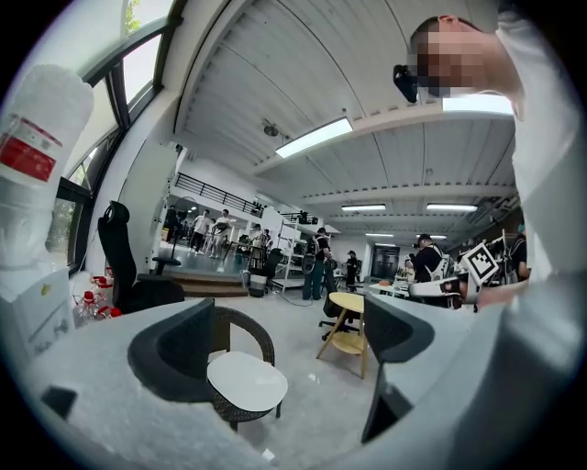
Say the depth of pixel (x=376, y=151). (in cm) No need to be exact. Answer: In camera coordinates, pixel (x=376, y=151) has a depth of 197 cm.
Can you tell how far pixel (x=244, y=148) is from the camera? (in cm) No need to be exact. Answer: Seen from the camera, pixel (x=244, y=148) lies at a depth of 256 cm.
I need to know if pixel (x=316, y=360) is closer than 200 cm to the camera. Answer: Yes.
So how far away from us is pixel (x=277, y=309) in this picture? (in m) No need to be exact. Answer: Measured from the camera, pixel (x=277, y=309) is 2.32 m away.
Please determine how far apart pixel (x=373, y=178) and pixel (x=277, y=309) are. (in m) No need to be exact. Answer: Taking depth into account, pixel (x=373, y=178) and pixel (x=277, y=309) are 3.35 m apart.
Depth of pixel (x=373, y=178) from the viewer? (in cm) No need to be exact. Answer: Measured from the camera, pixel (x=373, y=178) is 272 cm away.
